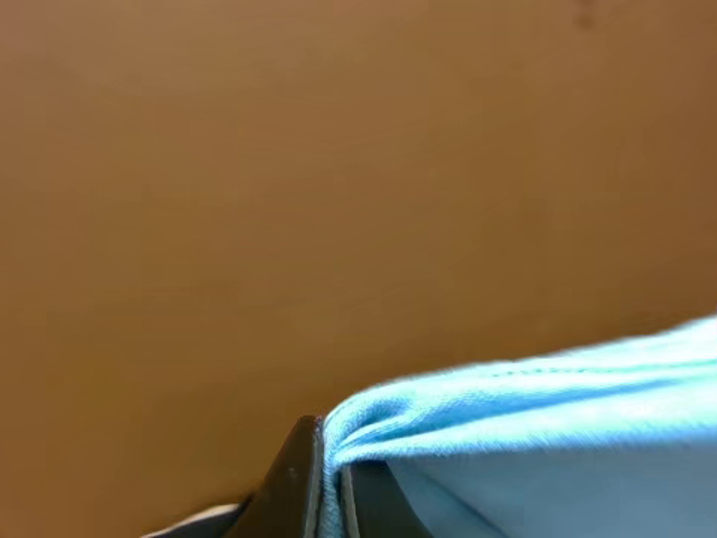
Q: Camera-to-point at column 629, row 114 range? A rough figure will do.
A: 570 mm
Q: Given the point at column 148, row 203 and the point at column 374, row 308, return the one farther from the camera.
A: The point at column 374, row 308
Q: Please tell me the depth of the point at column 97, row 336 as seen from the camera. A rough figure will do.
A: 531 mm
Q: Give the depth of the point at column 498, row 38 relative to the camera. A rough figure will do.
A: 500 mm
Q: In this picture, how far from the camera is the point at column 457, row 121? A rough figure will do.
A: 524 mm
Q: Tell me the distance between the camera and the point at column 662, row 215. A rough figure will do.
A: 639 mm
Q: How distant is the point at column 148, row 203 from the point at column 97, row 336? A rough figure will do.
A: 171 mm
